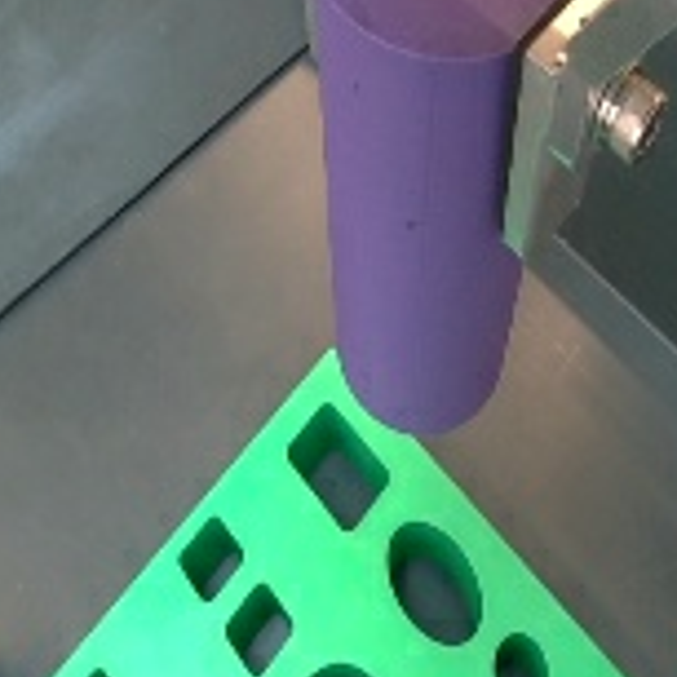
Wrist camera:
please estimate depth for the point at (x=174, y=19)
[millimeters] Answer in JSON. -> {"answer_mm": 540}
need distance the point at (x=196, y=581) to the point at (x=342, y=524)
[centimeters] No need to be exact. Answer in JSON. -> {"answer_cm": 9}
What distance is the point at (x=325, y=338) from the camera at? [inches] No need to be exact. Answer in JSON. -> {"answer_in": 19}
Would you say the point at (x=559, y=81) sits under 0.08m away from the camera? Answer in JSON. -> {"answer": false}
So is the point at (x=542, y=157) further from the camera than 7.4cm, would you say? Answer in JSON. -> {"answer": true}
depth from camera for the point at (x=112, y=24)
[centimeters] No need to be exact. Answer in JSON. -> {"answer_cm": 52}
